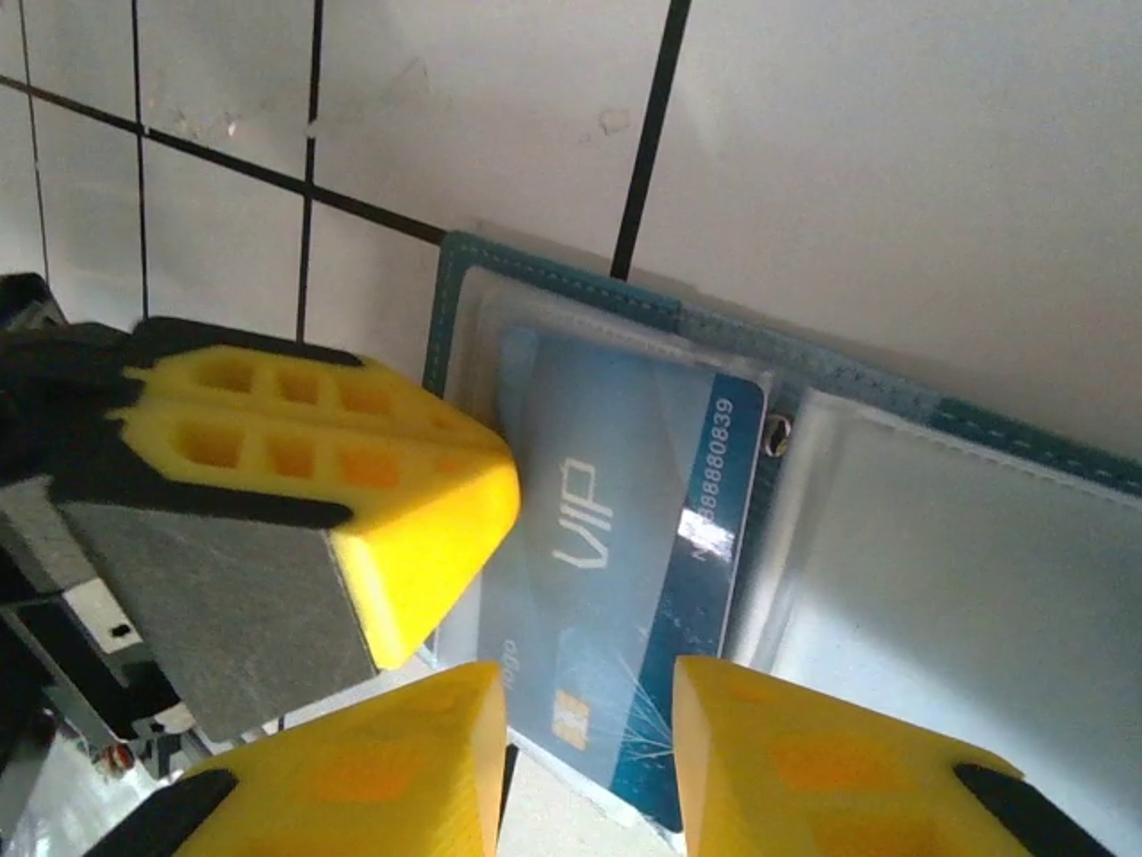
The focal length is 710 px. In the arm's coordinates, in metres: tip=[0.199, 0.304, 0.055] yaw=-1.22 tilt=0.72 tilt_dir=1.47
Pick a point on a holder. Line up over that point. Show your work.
Holder: at (595, 518)
Where the gripper would land: (707, 611)
Offset right in the image: about -0.022 m
Offset up in the image: about 0.012 m
Image right, in the arm's axes = (cos(yaw), sin(yaw)) = (cos(-1.22), sin(-1.22)) = (0.344, -0.939)
Image up, in the arm's axes = (-sin(yaw), cos(yaw)) = (0.939, 0.344)
Move = offset right * image right + offset up * image up = -0.022 * (0.344, -0.939) + 0.012 * (0.939, 0.344) = (0.004, 0.025) m
New position = tip + move = (0.199, 0.304) + (0.004, 0.025) = (0.203, 0.329) m
Length of the move = sqrt(0.004^2 + 0.025^2) = 0.025 m
Lined up to begin with (within 0.02 m)? 0.025 >= 0.02, so no
